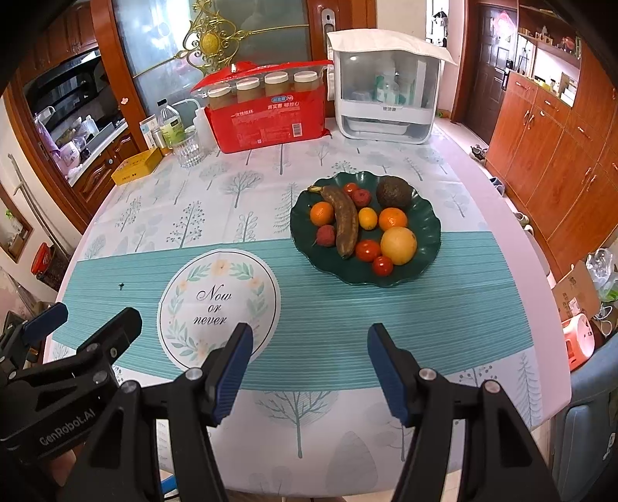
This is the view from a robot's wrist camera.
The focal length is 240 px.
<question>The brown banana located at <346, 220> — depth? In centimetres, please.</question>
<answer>About 33.4 centimetres.</answer>
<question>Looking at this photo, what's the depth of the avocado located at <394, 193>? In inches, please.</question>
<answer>Depth: 13.5 inches.</answer>
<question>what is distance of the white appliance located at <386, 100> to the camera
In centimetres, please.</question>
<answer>Its depth is about 43.3 centimetres.</answer>
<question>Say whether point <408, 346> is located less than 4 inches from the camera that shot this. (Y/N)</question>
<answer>N</answer>
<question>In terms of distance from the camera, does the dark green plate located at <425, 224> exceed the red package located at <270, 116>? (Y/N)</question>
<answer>N</answer>
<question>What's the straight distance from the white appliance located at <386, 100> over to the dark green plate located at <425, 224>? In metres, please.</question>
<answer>The distance is about 0.330 metres.</answer>
